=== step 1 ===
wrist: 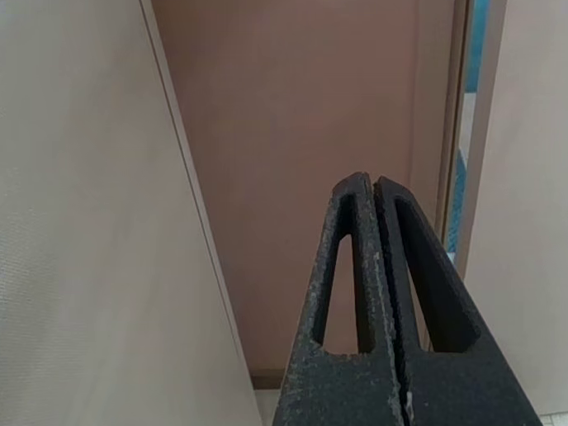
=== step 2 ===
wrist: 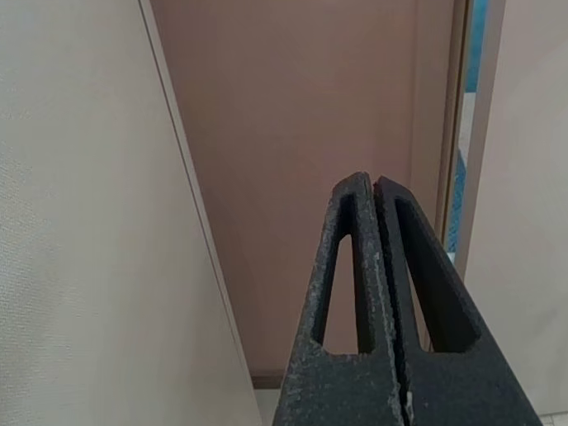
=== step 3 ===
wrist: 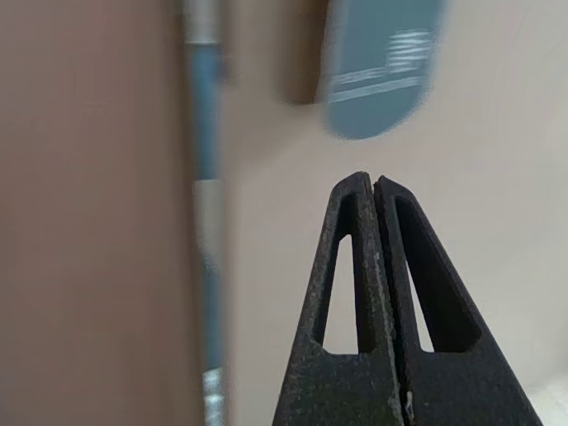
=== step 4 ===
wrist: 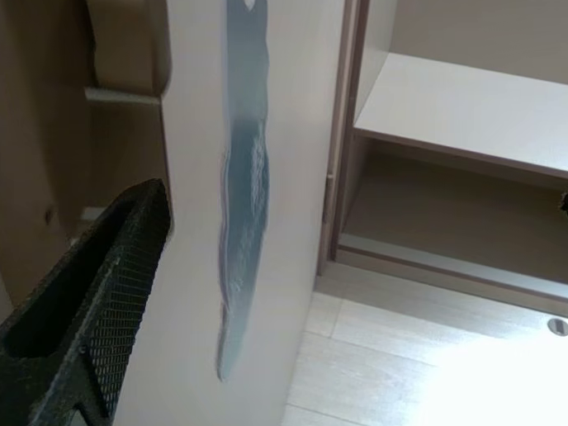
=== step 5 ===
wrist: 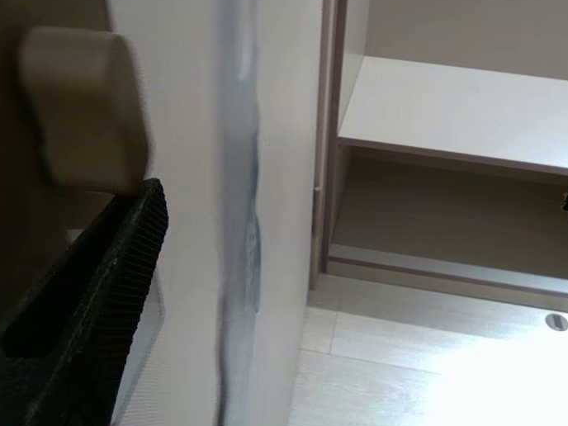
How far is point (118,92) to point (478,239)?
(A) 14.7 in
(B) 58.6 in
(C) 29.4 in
(B) 58.6 in
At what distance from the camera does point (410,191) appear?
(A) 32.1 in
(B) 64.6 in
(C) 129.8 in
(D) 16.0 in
(B) 64.6 in
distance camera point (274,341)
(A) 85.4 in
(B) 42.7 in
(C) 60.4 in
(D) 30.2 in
(D) 30.2 in
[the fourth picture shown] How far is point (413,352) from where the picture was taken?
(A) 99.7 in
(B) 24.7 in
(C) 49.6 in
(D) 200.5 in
(C) 49.6 in
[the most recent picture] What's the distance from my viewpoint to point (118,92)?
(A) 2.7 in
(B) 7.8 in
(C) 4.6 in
(C) 4.6 in
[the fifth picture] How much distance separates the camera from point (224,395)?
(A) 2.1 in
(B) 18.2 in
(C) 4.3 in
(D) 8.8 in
(B) 18.2 in
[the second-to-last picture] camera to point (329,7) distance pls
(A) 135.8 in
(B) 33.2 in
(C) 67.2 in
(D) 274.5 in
(B) 33.2 in
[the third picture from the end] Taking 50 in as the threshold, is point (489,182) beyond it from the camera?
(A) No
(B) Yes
(A) No
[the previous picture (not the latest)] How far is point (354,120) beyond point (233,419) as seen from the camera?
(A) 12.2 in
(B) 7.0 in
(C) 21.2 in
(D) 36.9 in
(C) 21.2 in
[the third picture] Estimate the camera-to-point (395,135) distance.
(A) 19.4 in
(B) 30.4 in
(A) 19.4 in
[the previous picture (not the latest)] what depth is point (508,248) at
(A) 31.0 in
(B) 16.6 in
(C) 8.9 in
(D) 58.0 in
(D) 58.0 in
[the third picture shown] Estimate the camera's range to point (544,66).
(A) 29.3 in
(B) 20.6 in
(B) 20.6 in
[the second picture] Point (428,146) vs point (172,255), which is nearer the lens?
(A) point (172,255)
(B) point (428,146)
(A) point (172,255)
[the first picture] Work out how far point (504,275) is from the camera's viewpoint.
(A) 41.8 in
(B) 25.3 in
(B) 25.3 in
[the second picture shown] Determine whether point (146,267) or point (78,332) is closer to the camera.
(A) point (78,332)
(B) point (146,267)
(A) point (78,332)
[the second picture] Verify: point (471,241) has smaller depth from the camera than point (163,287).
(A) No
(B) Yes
(A) No
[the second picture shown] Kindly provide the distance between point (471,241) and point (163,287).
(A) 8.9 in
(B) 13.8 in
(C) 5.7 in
(B) 13.8 in
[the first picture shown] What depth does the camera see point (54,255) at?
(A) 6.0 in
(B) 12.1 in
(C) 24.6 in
(B) 12.1 in
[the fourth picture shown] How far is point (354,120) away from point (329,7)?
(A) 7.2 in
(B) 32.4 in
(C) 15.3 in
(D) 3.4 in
(C) 15.3 in
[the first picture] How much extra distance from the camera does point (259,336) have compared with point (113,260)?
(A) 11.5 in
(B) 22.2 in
(B) 22.2 in
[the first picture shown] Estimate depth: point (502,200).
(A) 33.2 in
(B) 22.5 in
(B) 22.5 in
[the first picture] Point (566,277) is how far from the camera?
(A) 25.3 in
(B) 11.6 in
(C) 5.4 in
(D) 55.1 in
(A) 25.3 in
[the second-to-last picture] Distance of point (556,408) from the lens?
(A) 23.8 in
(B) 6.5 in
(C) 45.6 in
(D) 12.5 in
(C) 45.6 in
